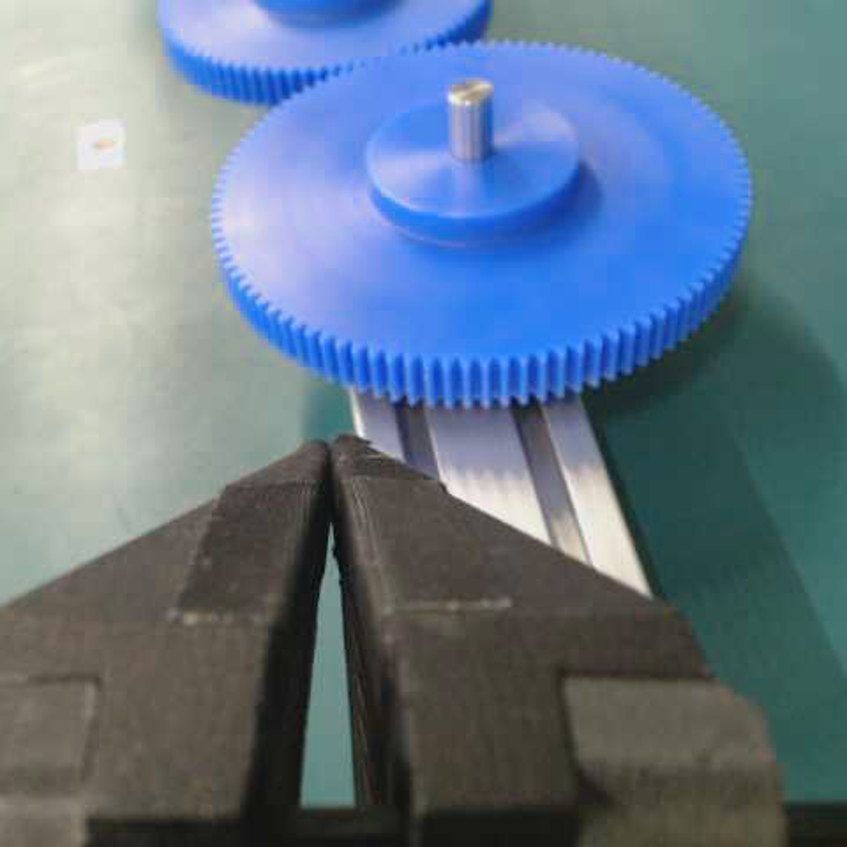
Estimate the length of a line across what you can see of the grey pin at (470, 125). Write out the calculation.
True size ~ 2.2 cm
Edges: (470, 80), (470, 163)
Size in the image = 163 - 80 = 83 px
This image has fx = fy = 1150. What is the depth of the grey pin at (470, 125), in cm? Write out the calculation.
Distance = focal length * true size / size in the image = 1150 * 2.2 / 83 = 30.5 cm
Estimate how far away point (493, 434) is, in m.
0.316
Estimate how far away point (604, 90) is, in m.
0.348
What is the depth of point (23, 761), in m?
0.072
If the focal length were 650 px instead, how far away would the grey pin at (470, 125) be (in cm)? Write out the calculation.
Distance = focal length * true size / size in the image = 650 * 2.2 / 83 = 17.2 cm
